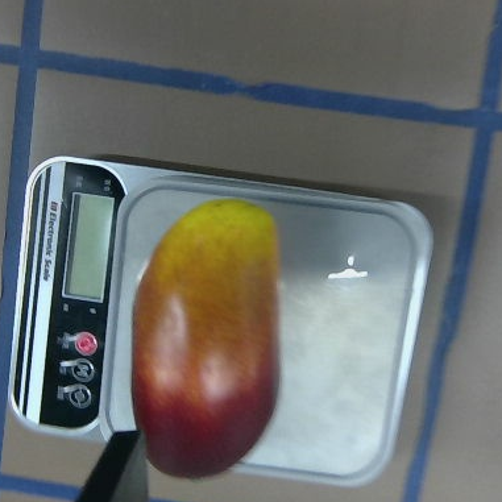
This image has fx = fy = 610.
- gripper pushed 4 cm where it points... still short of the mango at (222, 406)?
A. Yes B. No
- A. Yes
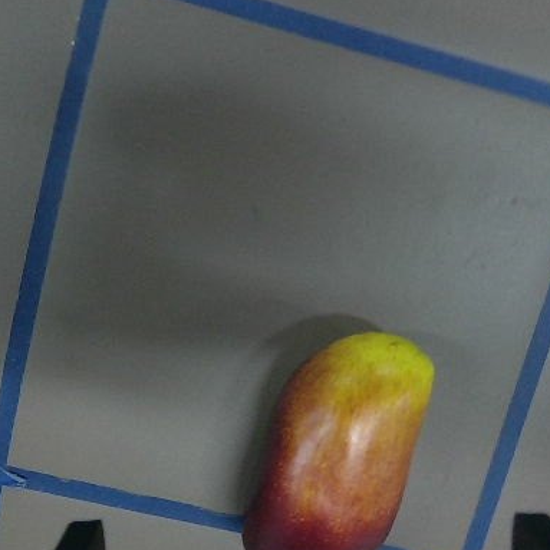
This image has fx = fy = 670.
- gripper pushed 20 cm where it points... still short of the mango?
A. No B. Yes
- A. No
